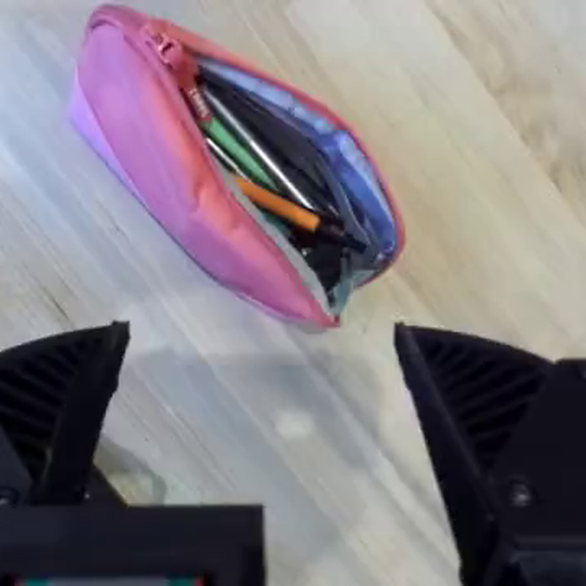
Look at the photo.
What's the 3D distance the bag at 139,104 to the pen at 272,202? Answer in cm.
9.7 cm
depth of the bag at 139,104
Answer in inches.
12.7 in
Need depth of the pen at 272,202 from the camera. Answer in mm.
366 mm
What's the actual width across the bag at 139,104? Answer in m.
0.110 m
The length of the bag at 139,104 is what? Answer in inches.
8.9 in
